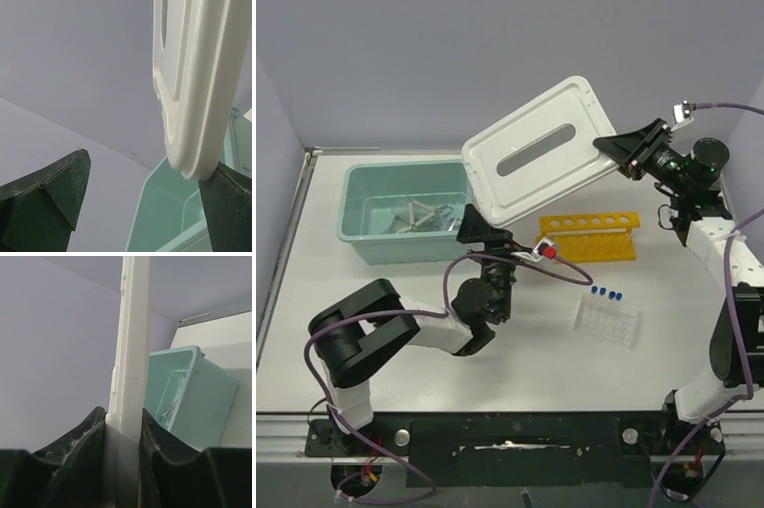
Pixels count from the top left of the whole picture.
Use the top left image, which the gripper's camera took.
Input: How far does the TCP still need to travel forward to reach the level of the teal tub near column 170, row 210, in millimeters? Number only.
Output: 89
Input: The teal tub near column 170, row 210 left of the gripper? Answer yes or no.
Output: no
